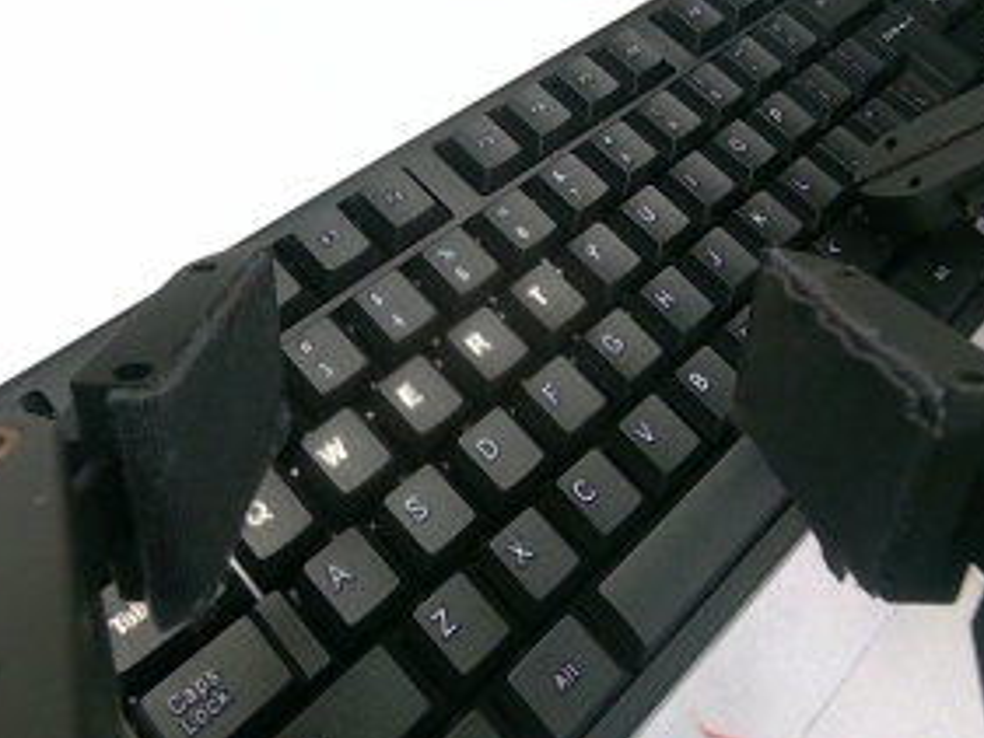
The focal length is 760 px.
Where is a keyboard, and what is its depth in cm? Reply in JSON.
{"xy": [520, 519], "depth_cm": 14.6}
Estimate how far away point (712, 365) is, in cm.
16.7
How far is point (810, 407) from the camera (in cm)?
9.5
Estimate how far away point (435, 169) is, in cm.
18.4
